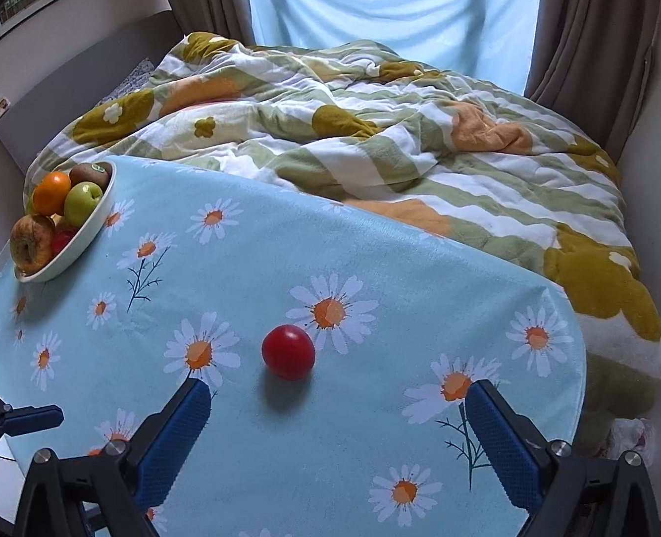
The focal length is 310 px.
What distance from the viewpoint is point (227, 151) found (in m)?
0.640

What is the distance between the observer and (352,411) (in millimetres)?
168

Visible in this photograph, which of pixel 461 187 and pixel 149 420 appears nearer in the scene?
pixel 149 420

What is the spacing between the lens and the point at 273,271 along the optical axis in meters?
0.229

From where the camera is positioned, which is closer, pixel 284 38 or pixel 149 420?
pixel 149 420

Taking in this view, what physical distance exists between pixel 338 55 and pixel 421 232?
40.13 inches

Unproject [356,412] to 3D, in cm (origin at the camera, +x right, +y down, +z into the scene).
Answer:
(1.6, 8.5, 16.7)

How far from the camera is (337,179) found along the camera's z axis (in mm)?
490

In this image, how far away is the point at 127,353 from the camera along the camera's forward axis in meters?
0.199

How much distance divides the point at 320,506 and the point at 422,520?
6.1 centimetres

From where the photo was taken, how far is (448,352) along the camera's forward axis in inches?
7.18

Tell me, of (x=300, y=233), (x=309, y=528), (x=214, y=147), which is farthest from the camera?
(x=214, y=147)

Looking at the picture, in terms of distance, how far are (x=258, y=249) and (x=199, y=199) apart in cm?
10.5

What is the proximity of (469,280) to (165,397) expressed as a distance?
0.782ft

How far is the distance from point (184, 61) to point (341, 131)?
81.4 centimetres

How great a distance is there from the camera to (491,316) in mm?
193

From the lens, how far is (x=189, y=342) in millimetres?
201

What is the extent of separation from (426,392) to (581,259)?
35.1 cm

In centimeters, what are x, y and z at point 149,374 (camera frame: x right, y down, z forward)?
(-13.6, 7.5, 18.8)

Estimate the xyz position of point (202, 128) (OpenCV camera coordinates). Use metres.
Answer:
(-0.331, -0.372, 0.687)

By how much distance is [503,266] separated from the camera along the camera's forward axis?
0.217m

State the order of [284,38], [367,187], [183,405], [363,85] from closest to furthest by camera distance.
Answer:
[183,405]
[367,187]
[363,85]
[284,38]

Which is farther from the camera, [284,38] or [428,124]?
[284,38]
